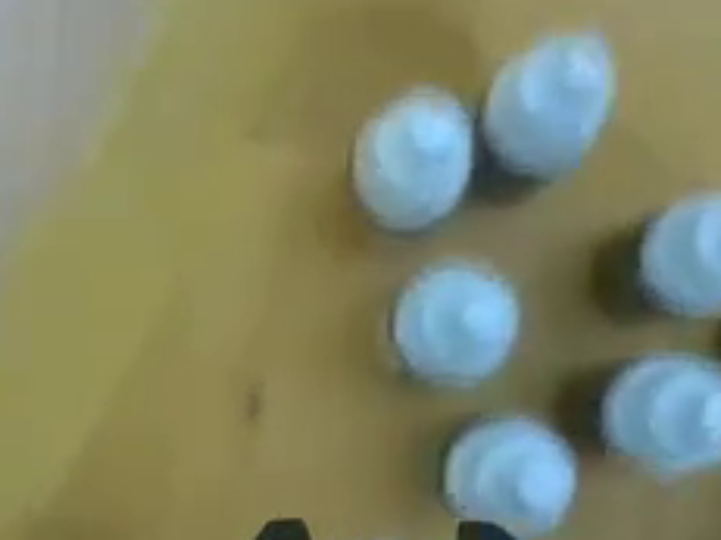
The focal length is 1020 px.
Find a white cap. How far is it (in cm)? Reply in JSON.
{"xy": [457, 301], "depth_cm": 15.0}
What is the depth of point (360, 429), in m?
0.19
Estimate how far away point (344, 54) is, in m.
0.19
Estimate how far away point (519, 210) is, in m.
0.19
